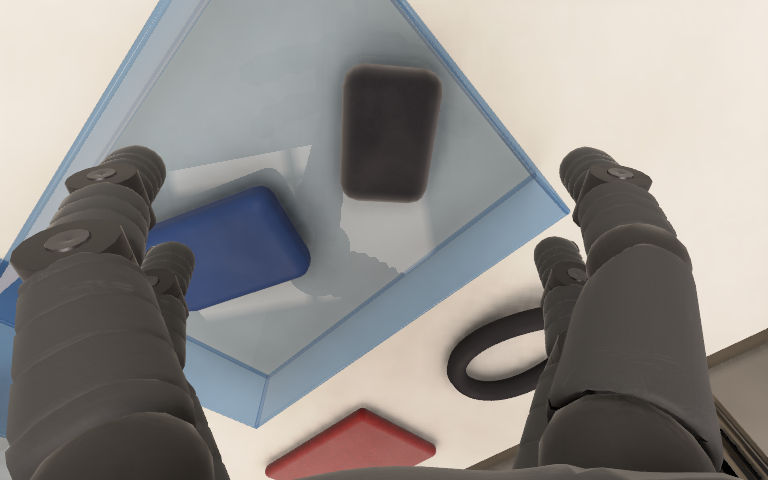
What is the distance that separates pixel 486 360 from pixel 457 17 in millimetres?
256

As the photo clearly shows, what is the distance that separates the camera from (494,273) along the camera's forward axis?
0.260 metres

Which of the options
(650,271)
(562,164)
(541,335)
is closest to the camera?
(650,271)

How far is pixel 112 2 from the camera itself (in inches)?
6.35

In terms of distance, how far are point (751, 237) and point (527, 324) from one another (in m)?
0.163

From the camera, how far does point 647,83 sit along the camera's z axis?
0.631 ft

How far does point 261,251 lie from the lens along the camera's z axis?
20.7 centimetres

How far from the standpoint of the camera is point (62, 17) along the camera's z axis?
0.536 ft

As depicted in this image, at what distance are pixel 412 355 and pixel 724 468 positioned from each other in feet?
1.741

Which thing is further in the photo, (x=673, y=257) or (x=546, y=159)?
(x=546, y=159)

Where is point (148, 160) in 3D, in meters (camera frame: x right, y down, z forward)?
(-0.072, -0.024, 0.113)

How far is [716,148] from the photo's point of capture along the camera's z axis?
0.706 feet

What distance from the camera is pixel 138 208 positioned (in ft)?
0.304

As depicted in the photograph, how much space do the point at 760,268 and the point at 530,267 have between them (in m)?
0.173

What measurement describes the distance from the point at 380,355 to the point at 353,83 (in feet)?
0.708

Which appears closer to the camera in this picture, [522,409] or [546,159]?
[546,159]

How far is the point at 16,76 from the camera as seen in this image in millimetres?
176

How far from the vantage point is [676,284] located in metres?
0.063

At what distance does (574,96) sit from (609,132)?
0.106ft

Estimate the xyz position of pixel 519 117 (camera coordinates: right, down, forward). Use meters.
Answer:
(0.073, -0.066, 0.199)

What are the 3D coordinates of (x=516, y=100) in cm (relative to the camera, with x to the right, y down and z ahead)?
(6.9, -7.3, 19.4)

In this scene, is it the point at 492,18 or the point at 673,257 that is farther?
the point at 492,18

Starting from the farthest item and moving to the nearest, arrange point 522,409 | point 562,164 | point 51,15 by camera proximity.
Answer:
point 522,409, point 51,15, point 562,164
